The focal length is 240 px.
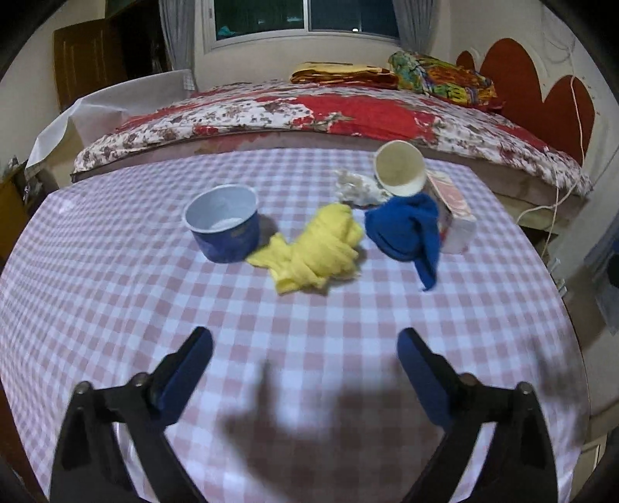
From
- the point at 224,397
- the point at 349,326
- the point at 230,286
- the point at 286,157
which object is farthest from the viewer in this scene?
the point at 286,157

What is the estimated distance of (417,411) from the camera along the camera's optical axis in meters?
0.131

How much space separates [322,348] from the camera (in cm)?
17.3

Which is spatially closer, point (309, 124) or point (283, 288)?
point (283, 288)

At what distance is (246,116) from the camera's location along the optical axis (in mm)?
433

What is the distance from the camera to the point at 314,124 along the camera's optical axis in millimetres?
429

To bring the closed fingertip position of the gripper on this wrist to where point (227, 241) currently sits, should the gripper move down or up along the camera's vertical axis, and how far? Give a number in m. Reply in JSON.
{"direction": "up", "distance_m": 0.056}

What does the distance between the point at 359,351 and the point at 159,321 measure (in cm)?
17.8

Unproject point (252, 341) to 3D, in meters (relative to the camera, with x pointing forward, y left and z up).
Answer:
(0.178, 0.040, -0.062)

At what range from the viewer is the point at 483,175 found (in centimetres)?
43.9

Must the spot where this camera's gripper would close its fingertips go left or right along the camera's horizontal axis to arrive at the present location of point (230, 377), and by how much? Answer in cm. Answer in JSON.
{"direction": "left", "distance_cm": 5.4}

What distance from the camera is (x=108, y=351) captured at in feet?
0.525

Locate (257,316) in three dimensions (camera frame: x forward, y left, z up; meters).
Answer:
(0.193, 0.039, -0.044)

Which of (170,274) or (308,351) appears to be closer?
(308,351)

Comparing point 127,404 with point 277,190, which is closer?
point 127,404

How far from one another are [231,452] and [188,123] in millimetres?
594

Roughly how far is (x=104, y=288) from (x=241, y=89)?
3.785ft

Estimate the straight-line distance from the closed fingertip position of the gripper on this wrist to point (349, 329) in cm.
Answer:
6.6

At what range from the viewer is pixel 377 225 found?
217 millimetres

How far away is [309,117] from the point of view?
0.428 m

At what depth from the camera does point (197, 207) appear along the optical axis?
23.8 cm

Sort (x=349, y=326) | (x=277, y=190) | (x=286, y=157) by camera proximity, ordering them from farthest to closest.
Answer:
(x=286, y=157)
(x=277, y=190)
(x=349, y=326)

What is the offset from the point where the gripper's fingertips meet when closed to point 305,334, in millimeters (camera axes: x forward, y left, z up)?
(51, -2, -21)

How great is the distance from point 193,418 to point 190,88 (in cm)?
191.8

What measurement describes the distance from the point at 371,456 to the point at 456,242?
220 mm

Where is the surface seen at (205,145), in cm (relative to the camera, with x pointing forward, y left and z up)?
(46.4, 22.5, 27.5)

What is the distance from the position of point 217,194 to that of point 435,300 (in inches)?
10.06
